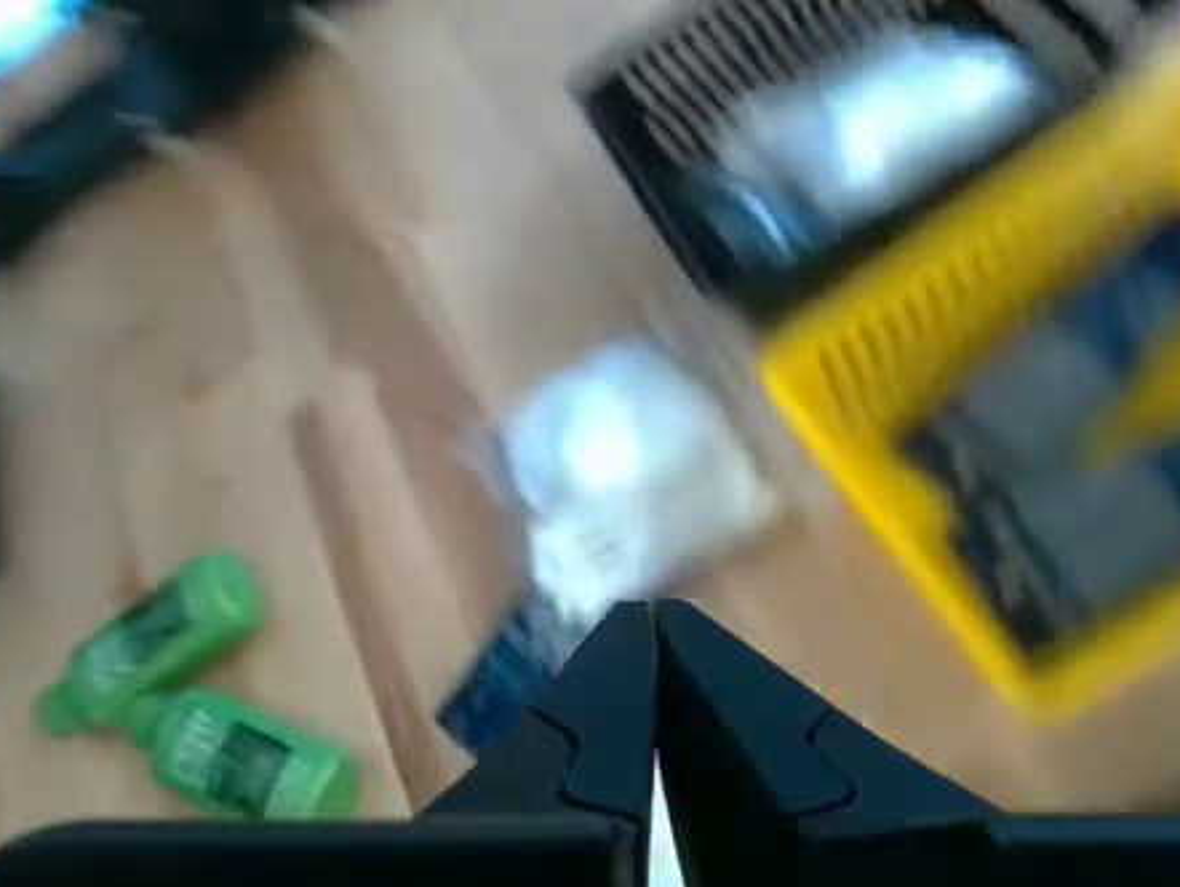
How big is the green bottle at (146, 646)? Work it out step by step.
Real size ≈ 10.2 cm
Edge pixels: (40, 717), (255, 574)
Apparent size = √((255 - 40)² + (717 - 574)²) = 258 px
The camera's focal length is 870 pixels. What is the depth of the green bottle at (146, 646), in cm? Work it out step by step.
Depth = focal length × real size / apparent size = 870 × 10.2 / 258 = 34.4 cm
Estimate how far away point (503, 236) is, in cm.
36.7
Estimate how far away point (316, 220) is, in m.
0.415
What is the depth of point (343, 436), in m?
0.362
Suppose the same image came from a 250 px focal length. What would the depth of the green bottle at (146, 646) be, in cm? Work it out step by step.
Depth = focal length × real size / apparent size = 250 × 10.2 / 258 = 9.9 cm
